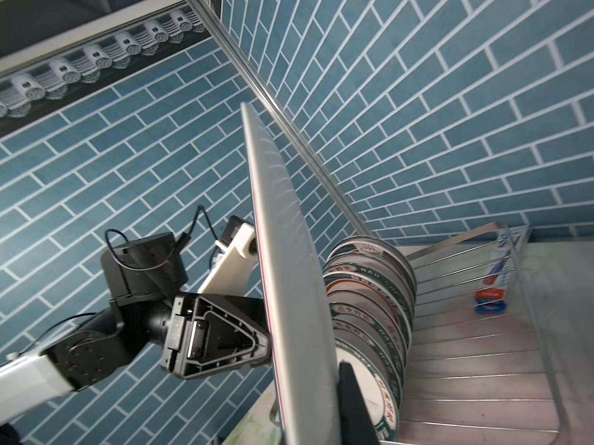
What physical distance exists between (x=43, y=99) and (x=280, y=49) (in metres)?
0.561

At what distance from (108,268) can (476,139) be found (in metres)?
0.571

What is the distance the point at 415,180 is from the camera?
597 millimetres

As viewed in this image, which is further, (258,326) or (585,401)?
(585,401)

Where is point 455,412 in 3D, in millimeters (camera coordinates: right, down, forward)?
(222, 249, 318)

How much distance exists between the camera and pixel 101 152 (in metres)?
0.688

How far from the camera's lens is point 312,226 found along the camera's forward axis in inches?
33.51

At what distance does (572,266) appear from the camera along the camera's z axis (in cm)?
34.7

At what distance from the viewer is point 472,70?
1.228 feet

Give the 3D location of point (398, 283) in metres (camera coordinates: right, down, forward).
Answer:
(0.180, 0.101, 0.420)

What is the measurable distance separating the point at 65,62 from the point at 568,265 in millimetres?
1114

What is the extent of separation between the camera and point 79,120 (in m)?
0.682

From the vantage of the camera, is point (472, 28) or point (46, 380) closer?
point (46, 380)

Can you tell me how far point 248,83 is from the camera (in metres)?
0.832

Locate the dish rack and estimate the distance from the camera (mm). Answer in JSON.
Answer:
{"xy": [464, 366], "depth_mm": 355}

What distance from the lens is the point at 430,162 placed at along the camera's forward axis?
533mm

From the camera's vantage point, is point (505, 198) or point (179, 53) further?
point (179, 53)

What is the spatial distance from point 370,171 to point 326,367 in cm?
68.2
